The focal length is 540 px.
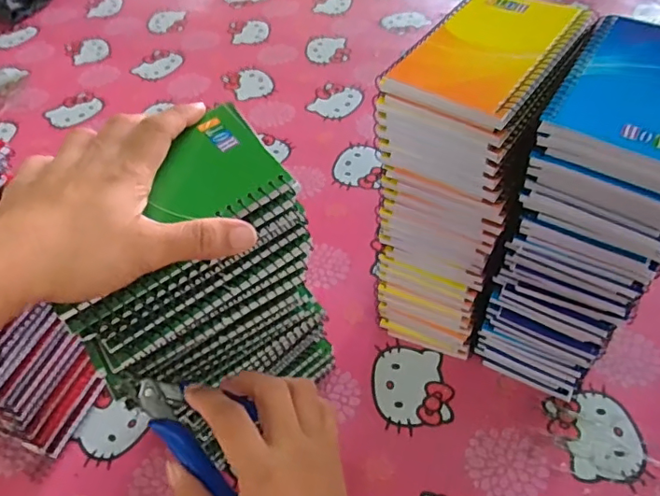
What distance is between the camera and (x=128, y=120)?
0.989ft

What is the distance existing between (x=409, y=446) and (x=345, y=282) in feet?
0.607

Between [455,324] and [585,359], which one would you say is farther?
[455,324]

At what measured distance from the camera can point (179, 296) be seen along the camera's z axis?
0.991 ft

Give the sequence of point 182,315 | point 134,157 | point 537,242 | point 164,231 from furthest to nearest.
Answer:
point 537,242, point 182,315, point 134,157, point 164,231

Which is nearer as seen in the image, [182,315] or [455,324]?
[182,315]

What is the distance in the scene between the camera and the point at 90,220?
0.248 meters

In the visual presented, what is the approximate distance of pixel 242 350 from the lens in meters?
0.378

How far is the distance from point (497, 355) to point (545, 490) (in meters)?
0.118

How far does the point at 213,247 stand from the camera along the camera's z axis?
10.41 inches

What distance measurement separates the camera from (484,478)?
0.447 m

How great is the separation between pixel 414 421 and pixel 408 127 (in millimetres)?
269

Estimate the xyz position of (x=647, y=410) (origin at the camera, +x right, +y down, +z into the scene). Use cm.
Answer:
(28.3, 14.5, 47.0)

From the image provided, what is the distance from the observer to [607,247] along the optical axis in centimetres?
34.0

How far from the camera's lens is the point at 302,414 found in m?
0.299

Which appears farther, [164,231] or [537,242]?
[537,242]

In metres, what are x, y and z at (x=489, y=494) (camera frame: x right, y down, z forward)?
(0.131, 0.203, 0.439)

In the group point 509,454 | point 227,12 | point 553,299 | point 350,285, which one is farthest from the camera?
point 227,12

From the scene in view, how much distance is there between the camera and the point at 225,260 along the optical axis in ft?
1.009

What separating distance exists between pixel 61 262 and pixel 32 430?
1.051 feet

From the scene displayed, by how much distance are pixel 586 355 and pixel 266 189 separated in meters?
0.303

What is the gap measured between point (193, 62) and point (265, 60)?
118mm

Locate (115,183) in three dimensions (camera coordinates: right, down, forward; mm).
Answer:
(-103, -31, 266)
